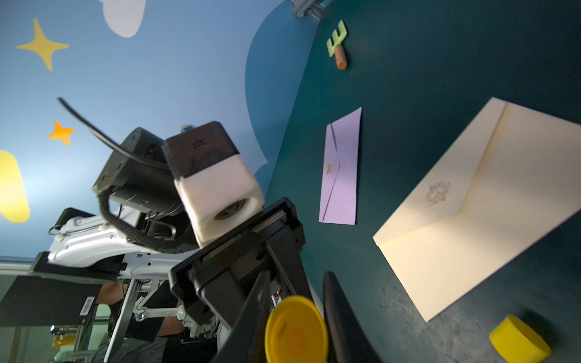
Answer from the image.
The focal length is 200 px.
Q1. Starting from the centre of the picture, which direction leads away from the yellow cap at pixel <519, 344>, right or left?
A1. left

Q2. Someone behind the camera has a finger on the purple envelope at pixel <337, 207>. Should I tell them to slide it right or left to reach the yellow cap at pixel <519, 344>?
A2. right

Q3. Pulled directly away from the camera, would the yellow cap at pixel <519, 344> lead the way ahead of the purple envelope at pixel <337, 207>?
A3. no

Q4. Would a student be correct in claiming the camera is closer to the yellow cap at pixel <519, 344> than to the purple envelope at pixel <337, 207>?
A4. yes

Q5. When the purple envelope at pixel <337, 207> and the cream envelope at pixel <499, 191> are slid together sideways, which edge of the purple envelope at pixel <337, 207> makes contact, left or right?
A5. right

